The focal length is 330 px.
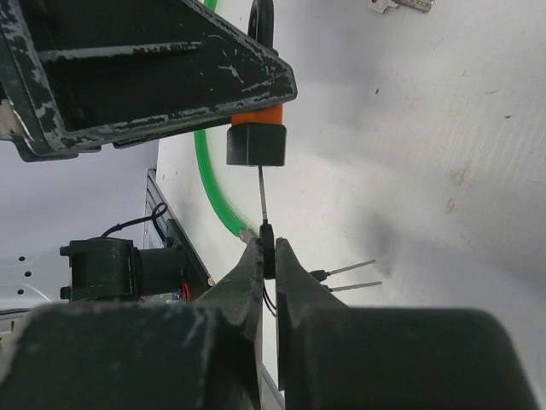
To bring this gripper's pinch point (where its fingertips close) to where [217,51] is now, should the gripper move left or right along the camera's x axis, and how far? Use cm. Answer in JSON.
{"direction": "left", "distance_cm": 1.8}

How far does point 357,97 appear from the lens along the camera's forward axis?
18.9 centimetres

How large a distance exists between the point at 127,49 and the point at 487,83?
131 mm

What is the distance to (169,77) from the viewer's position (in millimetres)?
108

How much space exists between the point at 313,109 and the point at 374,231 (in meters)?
0.094

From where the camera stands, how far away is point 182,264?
0.446 m

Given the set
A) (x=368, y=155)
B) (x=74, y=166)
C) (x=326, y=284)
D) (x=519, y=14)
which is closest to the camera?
(x=519, y=14)

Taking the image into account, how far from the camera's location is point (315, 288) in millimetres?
90

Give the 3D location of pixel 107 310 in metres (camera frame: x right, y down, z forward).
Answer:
(-0.017, 0.011, 0.034)

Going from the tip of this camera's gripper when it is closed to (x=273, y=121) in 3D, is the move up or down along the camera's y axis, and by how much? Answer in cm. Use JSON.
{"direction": "up", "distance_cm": 5.0}

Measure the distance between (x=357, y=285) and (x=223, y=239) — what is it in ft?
0.638

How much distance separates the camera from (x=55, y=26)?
0.313ft

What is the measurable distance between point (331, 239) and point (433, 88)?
10.1 cm

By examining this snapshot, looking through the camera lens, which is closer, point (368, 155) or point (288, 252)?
point (288, 252)

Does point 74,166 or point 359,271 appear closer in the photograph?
point 359,271

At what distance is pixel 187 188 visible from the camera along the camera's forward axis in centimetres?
46.1

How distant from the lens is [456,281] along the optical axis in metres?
0.140

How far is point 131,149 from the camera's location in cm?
67.6

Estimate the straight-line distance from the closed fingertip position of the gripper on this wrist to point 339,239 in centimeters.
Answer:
6.6

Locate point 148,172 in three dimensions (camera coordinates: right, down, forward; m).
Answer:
(-0.264, -0.072, 0.698)

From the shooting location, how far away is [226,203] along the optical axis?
34.1 cm

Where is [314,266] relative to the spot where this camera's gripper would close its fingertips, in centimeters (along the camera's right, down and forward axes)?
(2.8, 2.2, 7.3)

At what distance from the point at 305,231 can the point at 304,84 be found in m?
0.102

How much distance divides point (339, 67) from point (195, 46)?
11.7cm

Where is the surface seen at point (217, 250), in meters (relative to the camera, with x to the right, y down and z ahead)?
(-0.063, 0.048, 0.369)

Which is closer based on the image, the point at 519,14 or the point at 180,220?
the point at 519,14

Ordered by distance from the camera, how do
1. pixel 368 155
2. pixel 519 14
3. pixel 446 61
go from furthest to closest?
pixel 368 155
pixel 446 61
pixel 519 14
